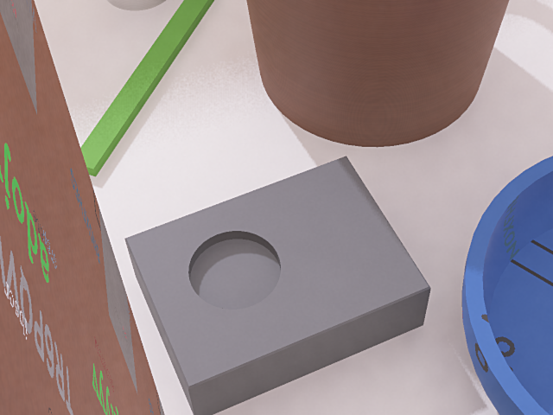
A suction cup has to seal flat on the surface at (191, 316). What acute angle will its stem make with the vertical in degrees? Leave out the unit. 0
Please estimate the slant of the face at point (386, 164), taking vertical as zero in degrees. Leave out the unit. 90
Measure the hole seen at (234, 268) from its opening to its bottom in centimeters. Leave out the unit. 0.4
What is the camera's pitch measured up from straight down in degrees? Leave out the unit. 36
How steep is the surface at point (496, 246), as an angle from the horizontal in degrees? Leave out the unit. 78
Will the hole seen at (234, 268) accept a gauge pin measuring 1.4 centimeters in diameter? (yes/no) yes
